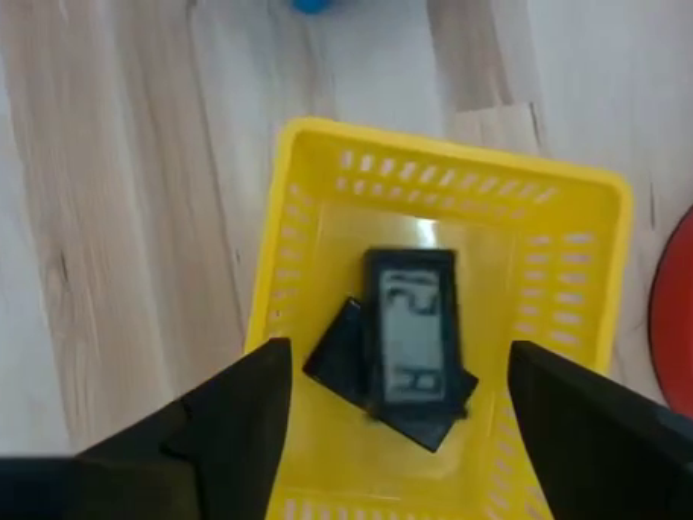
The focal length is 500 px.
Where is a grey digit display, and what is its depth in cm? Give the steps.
Position in the image: (412, 359)
Opposite edges: (409, 270), (415, 402)
Size in pixels = √((415 − 409)² + (402 − 270)²) = 132 px
True size ≈ 4.8 cm
Depth = focal length × true size ÷ size in pixels = 500 × 4.8 ÷ 132 = 18.2 cm
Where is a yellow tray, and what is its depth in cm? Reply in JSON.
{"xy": [376, 187], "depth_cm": 18.5}
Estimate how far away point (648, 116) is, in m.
0.214
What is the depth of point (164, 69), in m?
0.201
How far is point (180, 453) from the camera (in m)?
0.059
